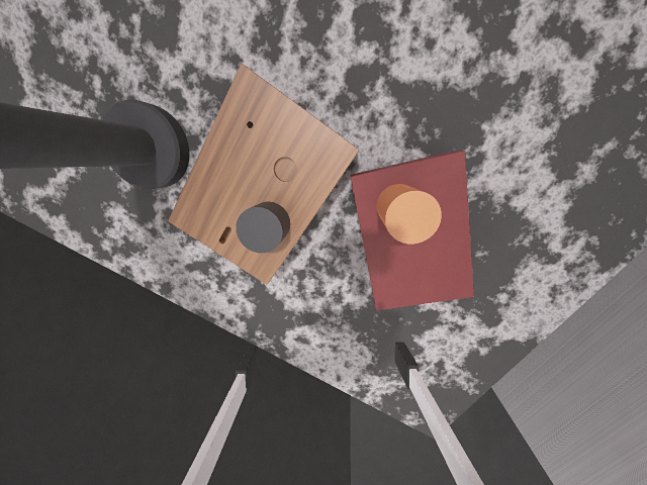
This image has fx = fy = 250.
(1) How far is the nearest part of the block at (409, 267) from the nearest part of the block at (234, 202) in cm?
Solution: About 0.7 cm
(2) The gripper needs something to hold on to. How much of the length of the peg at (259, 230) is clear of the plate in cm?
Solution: About 3.1 cm
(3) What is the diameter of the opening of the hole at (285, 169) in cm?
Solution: About 2.2 cm
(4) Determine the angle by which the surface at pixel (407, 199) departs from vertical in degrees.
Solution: About 89 degrees
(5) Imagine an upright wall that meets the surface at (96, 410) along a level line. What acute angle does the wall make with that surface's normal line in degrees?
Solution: About 90 degrees
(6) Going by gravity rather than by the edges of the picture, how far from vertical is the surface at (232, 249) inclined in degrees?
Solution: About 90 degrees
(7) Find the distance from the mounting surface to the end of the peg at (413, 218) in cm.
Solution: About 6.0 cm
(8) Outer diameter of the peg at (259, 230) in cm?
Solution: About 4.1 cm
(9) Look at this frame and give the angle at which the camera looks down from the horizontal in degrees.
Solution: About 71 degrees
